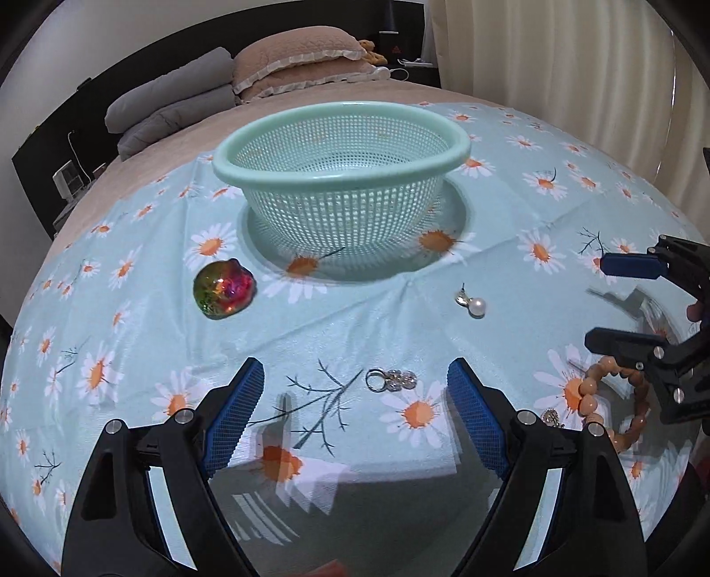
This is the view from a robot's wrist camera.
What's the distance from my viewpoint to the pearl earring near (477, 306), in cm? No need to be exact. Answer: 16
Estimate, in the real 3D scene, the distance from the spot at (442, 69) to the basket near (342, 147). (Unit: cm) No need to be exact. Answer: 155
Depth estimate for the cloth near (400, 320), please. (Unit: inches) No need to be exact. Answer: 6
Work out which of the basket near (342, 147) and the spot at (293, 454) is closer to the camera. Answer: spot at (293, 454)
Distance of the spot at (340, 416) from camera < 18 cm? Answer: yes
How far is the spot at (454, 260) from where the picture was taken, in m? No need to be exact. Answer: 0.19
